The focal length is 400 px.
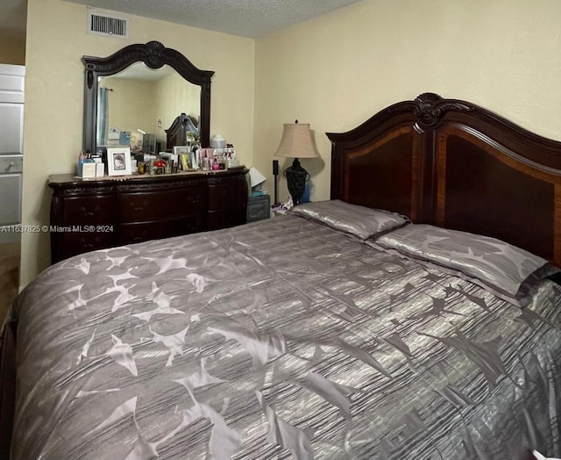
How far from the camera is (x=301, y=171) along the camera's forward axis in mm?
3354

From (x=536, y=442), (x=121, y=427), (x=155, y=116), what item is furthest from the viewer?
(x=155, y=116)

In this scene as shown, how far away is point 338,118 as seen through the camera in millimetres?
3262

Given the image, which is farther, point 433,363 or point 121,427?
point 433,363

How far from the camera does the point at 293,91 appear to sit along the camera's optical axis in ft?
12.2

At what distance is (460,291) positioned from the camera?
1.69 metres

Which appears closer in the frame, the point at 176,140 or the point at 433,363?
the point at 433,363

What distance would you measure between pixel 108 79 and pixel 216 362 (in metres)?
3.04

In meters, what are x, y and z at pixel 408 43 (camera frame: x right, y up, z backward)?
(0.86, 1.26, -2.69)

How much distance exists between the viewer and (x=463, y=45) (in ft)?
7.82

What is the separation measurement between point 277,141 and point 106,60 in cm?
166

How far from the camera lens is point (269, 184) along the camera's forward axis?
4203 millimetres

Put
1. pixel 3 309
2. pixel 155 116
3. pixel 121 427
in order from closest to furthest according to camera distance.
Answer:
pixel 121 427 → pixel 3 309 → pixel 155 116

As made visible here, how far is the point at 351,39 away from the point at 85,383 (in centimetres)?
298

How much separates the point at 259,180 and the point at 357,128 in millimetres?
1447

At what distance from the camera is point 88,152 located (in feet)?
10.9

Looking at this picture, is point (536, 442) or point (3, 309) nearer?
point (536, 442)

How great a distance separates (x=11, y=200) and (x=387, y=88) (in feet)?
14.7

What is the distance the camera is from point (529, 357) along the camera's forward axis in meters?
1.33

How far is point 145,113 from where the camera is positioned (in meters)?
3.54

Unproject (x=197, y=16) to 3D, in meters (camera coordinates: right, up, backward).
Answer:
(-0.71, 1.83, -3.43)

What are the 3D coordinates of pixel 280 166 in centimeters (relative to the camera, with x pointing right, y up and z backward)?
(0, 64, -402)

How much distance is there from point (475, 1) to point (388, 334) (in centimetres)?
208
